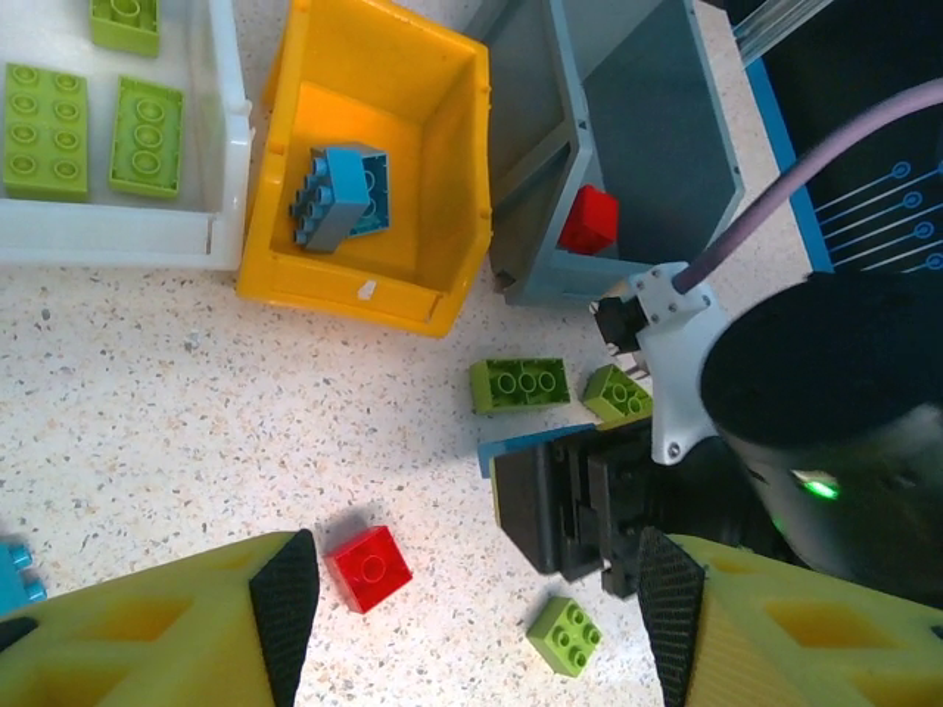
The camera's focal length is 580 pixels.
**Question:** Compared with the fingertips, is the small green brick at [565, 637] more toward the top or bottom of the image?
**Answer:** bottom

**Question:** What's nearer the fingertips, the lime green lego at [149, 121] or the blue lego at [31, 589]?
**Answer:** blue lego

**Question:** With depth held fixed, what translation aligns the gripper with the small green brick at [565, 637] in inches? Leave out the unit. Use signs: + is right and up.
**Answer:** (2.0, -9.0)

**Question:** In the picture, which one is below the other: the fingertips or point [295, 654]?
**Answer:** point [295, 654]

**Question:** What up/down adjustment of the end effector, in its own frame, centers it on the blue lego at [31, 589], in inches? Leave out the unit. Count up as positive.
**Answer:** -4.7

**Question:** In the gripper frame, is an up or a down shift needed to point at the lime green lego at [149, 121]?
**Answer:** up

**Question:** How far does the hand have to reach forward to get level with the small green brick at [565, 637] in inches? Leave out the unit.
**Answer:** 6.1

